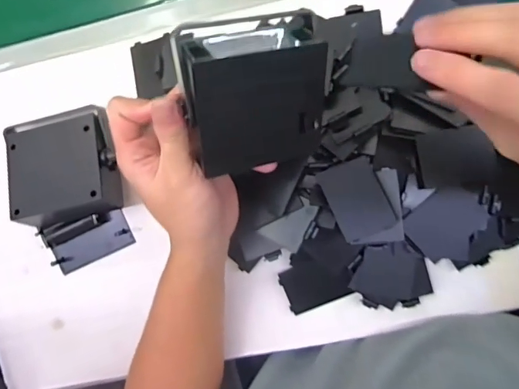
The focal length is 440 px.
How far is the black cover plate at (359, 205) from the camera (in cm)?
36.0
